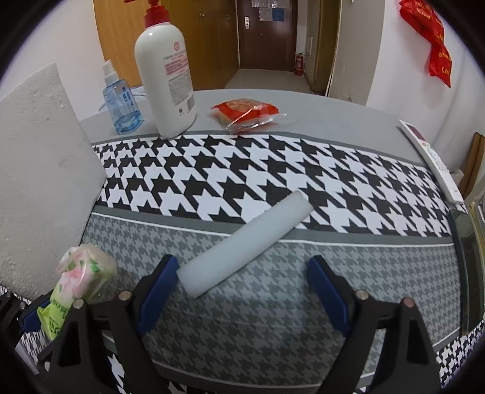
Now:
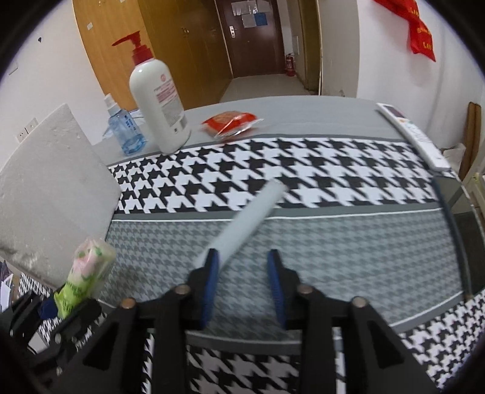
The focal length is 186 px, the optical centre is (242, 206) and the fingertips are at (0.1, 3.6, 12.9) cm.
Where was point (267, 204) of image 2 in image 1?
[292, 222]
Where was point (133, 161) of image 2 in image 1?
[125, 142]
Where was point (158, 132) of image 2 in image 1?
[159, 111]
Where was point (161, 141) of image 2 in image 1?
[161, 122]
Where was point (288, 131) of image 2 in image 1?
[312, 133]
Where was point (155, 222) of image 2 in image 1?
[143, 225]
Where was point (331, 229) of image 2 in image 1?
[359, 260]
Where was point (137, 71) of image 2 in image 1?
[146, 34]
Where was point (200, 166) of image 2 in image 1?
[206, 158]
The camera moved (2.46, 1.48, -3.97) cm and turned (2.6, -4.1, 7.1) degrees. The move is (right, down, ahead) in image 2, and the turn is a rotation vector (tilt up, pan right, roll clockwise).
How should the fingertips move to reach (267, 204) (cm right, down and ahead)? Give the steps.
Match in image 1: (292, 222)
Lens distortion: small
Without the rotation = (292, 222) rotated by (-2.6, 4.1, -7.1) degrees = (309, 224)
Parallax in x = 309 - 267 = 42 px
Pixels from centre = 309 - 242 = 67 px
Depth = (focal length × move right - pixels from centre × move ahead) / parallax = (186 × 2.46 - 67 × (-3.97)) / 42 = (457.56 - (-265.99)) / 42 = 723.55 / 42 = 17.2 cm
Right of the camera = (x - centre x) × depth / focal length = (267 - 242) × 17.2 / 186 = 2.3 cm
Down from the camera = (y - centre y) × depth / focal length = (204 - 206) × 17.2 / 186 = -0.2 cm
Offset = (right, down, depth) - fingertips = (2.3, -0.2, 17.2) - (0.1, 3.6, 12.9) = (2.2, -3.8, 4.3) cm
Between the fingers? no
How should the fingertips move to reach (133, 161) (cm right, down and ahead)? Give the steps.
Match in image 1: (125, 142)
Lens distortion: too large to triangulate
Estimated depth ≈ 27.9 cm
Right of the camera ≈ -19.2 cm
Down from the camera ≈ -7.8 cm
Offset = (right, down, depth) - fingertips = (-19.2, -7.8, 27.9) - (0.1, 3.6, 12.9) = (-19.3, -11.4, 15.0) cm
Between the fingers? no
